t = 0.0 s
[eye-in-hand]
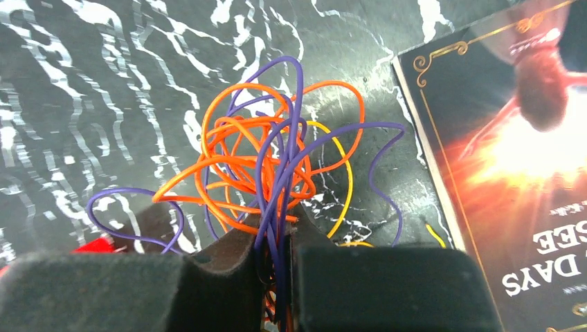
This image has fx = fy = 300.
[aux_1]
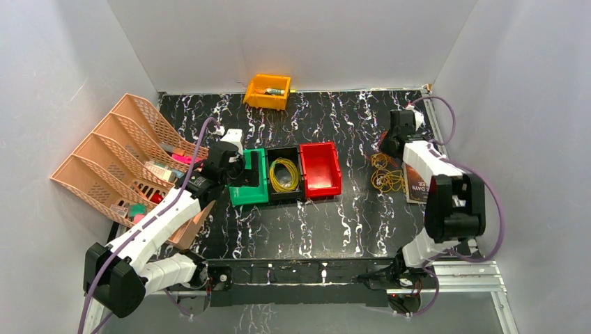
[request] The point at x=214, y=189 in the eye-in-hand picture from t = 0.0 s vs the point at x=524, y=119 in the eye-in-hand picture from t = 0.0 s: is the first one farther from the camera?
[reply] Yes.
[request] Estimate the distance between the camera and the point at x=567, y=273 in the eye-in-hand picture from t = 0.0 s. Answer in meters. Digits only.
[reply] 0.184
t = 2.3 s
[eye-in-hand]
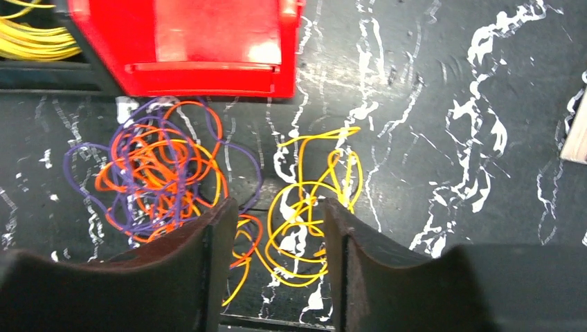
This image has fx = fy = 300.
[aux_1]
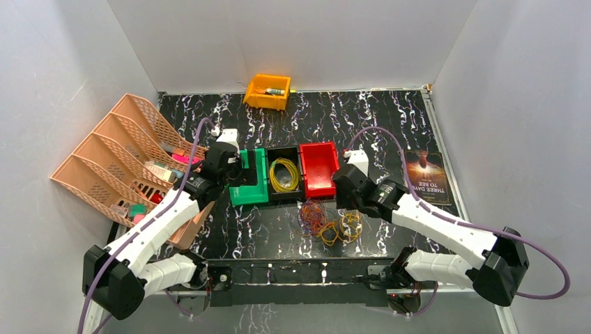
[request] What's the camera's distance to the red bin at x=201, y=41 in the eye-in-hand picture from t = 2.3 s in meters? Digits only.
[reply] 0.232
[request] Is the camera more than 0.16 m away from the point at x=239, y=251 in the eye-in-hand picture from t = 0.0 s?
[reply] No.
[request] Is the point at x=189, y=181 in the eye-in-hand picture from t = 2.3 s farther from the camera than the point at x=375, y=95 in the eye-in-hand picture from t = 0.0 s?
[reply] Yes.
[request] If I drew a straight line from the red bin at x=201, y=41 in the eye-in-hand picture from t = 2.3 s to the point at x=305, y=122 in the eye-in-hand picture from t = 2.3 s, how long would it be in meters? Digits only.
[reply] 0.103
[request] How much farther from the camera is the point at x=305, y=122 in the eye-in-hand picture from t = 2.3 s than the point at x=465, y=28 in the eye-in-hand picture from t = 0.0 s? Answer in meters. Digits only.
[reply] 0.076
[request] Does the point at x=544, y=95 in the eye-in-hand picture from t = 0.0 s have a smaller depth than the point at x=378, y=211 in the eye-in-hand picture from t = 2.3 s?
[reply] Yes.
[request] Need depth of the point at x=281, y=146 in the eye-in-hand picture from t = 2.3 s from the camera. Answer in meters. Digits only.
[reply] 0.250
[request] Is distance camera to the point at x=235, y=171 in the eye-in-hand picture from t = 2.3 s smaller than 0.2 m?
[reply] No.
